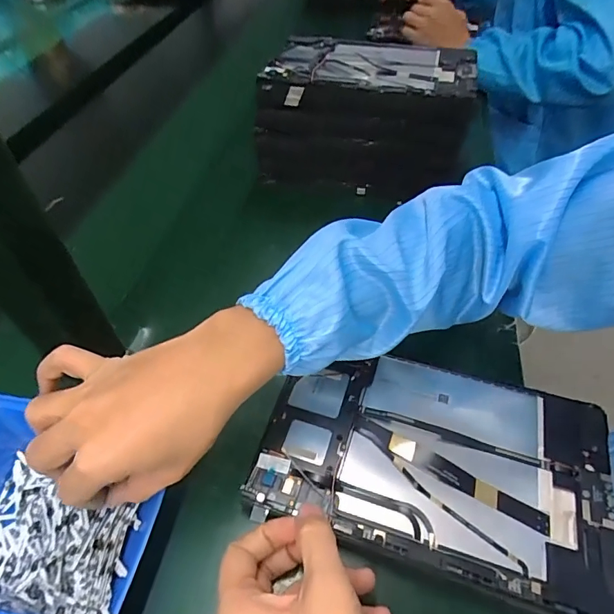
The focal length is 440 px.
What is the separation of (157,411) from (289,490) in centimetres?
11.6

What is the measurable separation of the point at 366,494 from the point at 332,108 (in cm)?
39.5

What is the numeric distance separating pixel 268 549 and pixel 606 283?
0.883 feet

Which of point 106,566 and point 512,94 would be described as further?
point 512,94

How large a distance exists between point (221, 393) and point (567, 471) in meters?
0.25

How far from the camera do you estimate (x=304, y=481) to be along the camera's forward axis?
30.6cm

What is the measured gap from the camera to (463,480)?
1.001 feet

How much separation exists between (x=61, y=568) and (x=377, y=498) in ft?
0.68

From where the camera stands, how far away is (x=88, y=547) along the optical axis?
0.928 feet

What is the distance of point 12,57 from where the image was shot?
1.45 meters

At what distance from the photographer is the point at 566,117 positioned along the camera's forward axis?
76.1 centimetres

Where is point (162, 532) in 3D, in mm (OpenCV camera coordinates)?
(-102, 160, 311)

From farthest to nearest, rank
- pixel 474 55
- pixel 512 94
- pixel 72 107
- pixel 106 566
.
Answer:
1. pixel 72 107
2. pixel 512 94
3. pixel 474 55
4. pixel 106 566

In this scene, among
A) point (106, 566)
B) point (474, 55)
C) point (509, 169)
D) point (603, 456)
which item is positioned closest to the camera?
point (106, 566)

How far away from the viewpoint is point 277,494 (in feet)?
0.99

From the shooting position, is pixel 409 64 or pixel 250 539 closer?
pixel 250 539

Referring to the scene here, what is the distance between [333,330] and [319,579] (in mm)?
131

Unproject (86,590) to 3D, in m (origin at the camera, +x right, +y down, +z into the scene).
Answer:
(-0.132, 0.170, 0.263)

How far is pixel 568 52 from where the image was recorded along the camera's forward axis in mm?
572

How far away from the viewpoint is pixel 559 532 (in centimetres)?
28.4

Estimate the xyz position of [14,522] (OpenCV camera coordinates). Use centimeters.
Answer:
(-20.4, 15.0, 30.6)

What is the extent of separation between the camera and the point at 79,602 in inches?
10.16

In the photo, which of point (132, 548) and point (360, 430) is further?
point (360, 430)
